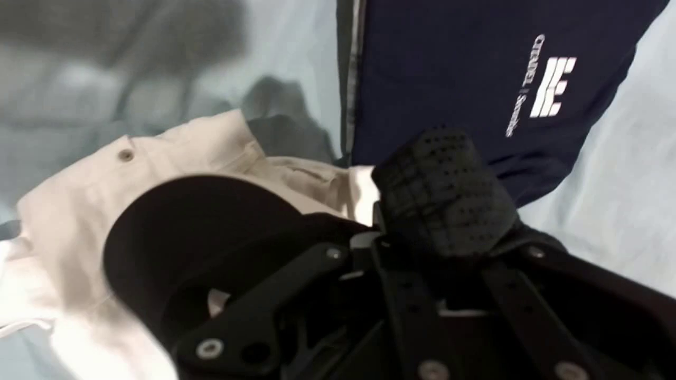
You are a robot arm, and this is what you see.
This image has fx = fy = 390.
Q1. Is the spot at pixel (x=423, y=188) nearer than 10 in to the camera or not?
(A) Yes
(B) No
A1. A

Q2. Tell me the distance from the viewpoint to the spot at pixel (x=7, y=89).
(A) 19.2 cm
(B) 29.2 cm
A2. B

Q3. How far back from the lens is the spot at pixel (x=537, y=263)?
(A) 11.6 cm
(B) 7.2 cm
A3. A

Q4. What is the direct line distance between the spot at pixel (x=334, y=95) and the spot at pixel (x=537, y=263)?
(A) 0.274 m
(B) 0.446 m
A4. A

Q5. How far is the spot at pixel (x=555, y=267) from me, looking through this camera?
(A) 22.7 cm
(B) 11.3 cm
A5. B

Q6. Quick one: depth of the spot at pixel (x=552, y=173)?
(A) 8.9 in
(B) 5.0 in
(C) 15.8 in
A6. C

